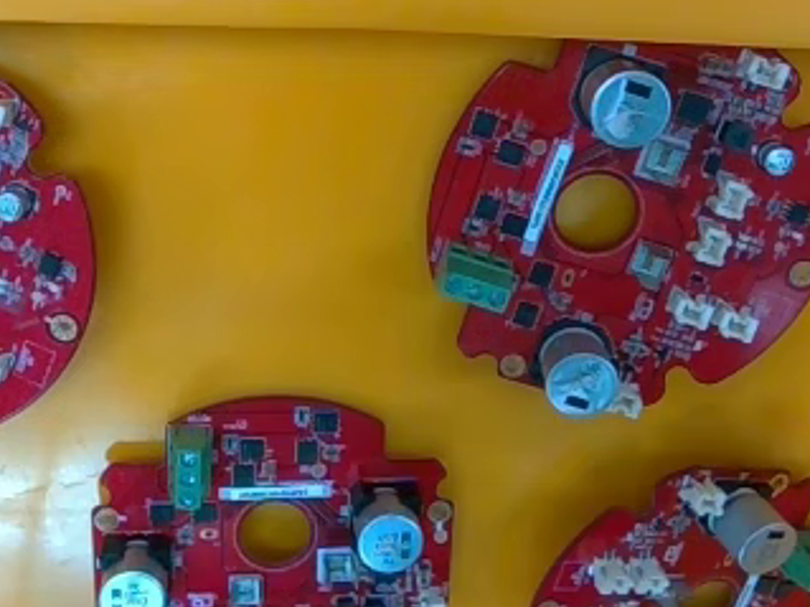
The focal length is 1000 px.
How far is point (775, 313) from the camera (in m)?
0.230
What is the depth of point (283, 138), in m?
0.222
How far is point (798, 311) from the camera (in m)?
0.230
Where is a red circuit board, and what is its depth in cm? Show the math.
Position in the image: (262, 450)
Opposite edges: (95, 556), (450, 556)
Size in the image = 450 - 95 = 355 px
Actual size ≈ 9.0 cm
Distance = focal length * actual size / size in the image = 1000 * 9.0 / 355 = 25.4 cm
